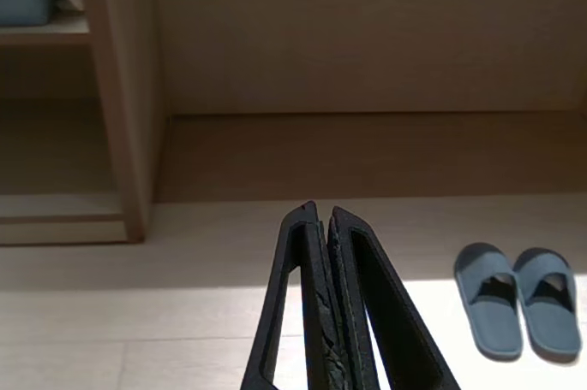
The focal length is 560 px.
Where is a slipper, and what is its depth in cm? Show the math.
Pixel: (482, 274)
Endpoints: (465, 309), (516, 294)
Size in the image = sqrt((516 - 465)^2 + (309 - 294)^2) = 53 px
True size: about 9.7 cm
Distance = focal length * true size / size in the image = 560 * 9.7 / 53 = 102.5 cm
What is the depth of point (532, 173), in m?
1.340
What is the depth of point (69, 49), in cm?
134.4
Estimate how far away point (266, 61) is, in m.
1.433
